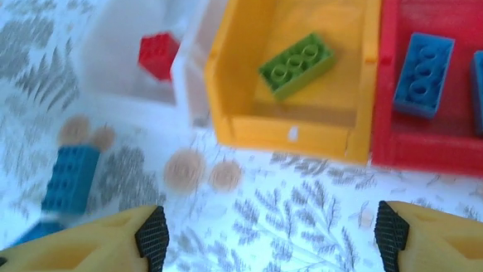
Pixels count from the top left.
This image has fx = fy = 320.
1. If you slide a card upward over the picture from the bottom, which of the green lego at pixel (x=308, y=58) or the small blue brick at pixel (x=69, y=186) disappears sooner?
the small blue brick
2. Once the photo is flipped left to right, which side of the frame holds the red lego at pixel (x=159, y=49), right or left?
right
3. If this shot were displayed unmirrored, unlike a selfie preview, is the red lego at pixel (x=159, y=49) on the right or left of the small blue brick at pixel (x=69, y=186)?
right
4. Would the claim 'the small blue brick at pixel (x=69, y=186) sits to the left of the green lego at pixel (x=308, y=58) from the camera's view' be accurate?
yes
